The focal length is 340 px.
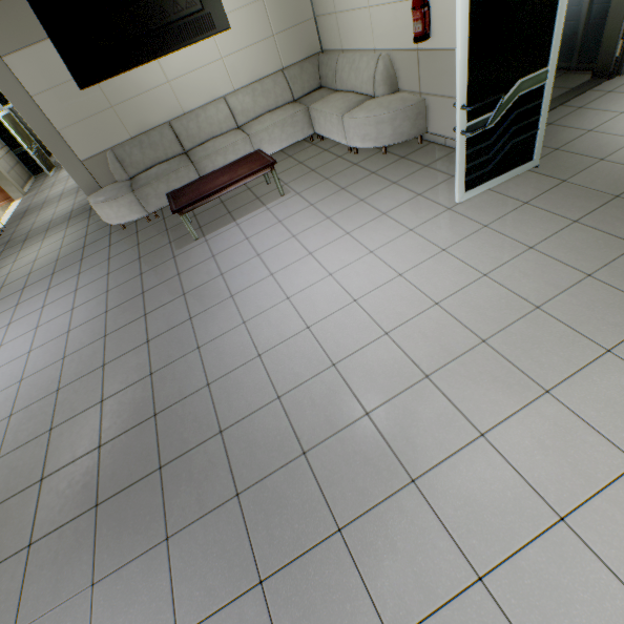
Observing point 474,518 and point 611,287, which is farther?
point 611,287

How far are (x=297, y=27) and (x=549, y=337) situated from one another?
657cm

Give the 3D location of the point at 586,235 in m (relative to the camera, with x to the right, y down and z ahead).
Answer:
(2.32, -0.64, 2.83)

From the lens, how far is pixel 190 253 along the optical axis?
4646 mm

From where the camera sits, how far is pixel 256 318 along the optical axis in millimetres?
3328

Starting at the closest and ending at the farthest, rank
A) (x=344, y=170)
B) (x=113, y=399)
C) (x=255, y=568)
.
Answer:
(x=255, y=568)
(x=113, y=399)
(x=344, y=170)

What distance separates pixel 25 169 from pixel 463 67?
564 inches

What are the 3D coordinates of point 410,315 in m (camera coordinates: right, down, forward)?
(0.82, 0.03, 2.80)

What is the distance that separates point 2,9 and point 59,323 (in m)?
4.25

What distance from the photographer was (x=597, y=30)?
4610mm

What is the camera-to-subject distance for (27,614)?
209 centimetres

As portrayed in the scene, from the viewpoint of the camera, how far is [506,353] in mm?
2333

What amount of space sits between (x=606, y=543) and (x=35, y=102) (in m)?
7.77

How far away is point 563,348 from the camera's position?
2.24m

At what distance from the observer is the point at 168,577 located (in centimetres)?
200

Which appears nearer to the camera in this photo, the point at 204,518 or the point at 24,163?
the point at 204,518

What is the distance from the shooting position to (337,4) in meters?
5.18

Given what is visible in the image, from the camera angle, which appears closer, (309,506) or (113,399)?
(309,506)

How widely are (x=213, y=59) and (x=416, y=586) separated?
7.22 meters

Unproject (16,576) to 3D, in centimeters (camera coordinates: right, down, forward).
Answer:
(-198, 177, 227)

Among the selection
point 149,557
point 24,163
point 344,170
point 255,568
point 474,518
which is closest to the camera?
point 474,518

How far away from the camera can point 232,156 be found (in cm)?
578

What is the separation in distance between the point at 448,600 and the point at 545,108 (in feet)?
13.5
